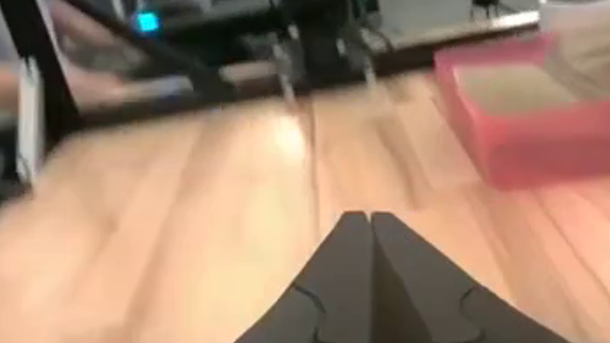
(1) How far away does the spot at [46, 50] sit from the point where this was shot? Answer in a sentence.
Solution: From the lens, the spot at [46, 50] is about 73.1cm away.
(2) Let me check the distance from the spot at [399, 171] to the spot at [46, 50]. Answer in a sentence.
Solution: As the crow flies, the spot at [399, 171] to the spot at [46, 50] is 50.0cm.
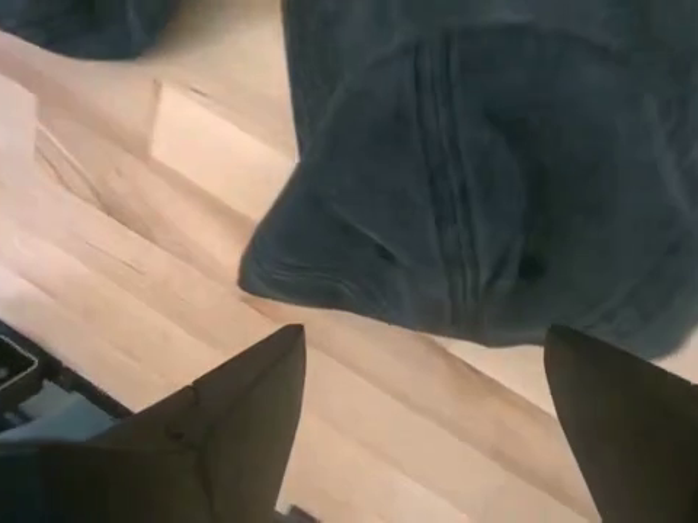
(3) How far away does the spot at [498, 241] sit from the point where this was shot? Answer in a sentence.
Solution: From the lens, the spot at [498, 241] is about 15.0cm away.
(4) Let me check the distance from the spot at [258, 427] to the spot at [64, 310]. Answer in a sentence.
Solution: As the crow flies, the spot at [258, 427] to the spot at [64, 310] is 32.4cm.
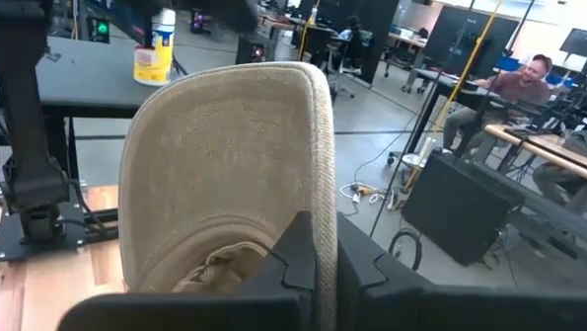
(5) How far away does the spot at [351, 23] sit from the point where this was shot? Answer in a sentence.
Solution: From the lens, the spot at [351, 23] is about 478.3cm away.
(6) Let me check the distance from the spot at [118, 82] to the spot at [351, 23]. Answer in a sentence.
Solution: As the crow flies, the spot at [118, 82] to the spot at [351, 23] is 449.6cm.
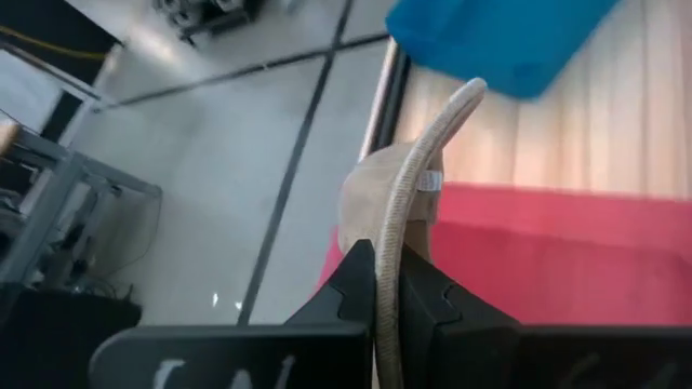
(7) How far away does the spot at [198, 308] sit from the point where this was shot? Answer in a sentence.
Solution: From the lens, the spot at [198, 308] is about 175.0cm away.
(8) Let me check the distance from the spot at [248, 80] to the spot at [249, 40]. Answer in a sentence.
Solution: As the crow flies, the spot at [248, 80] to the spot at [249, 40] is 47.2cm.
